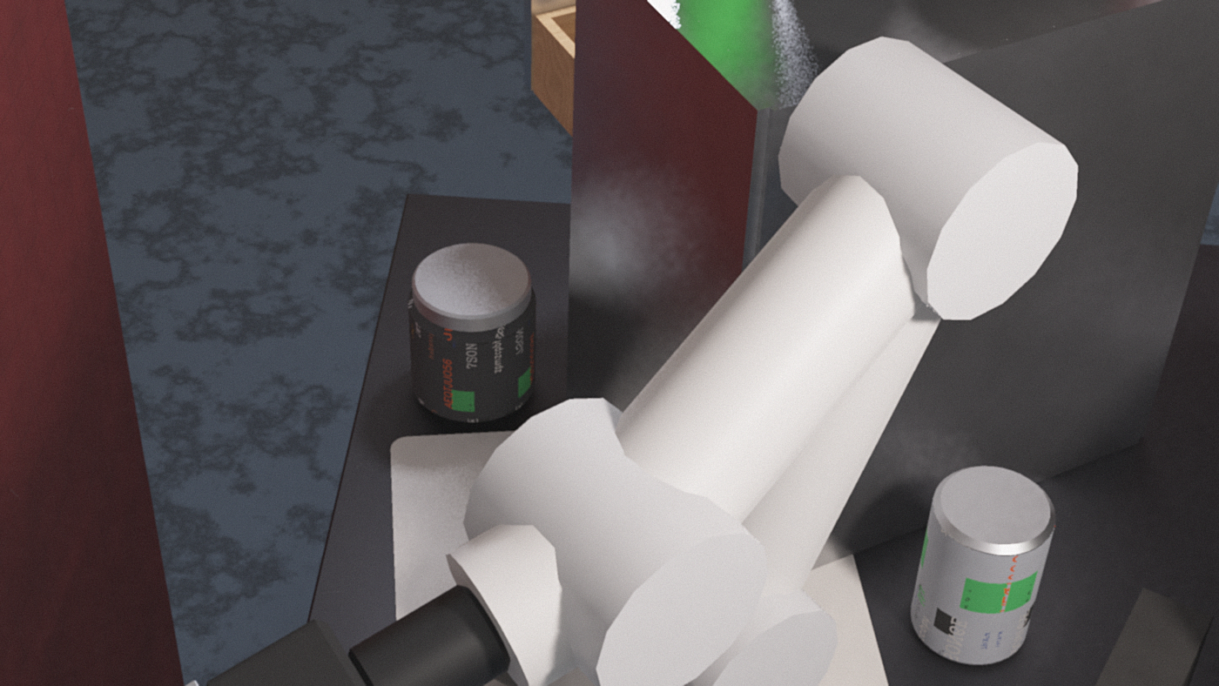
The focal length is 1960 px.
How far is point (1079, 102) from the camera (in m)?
1.124
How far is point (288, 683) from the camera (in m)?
0.878
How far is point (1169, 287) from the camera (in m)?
1.287
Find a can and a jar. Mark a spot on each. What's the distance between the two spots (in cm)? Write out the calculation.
Can: pixel (981, 564), depth ≈ 116.9 cm
Jar: pixel (472, 332), depth ≈ 132.8 cm
Gap across the image ≈ 34.4 cm
Depth gap = 132.8 − 116.9 = 15.9 cm
Straight-line distance = √(gap across the image² + depth gap²) = √(34.4² + 15.9²) = 37.9 cm
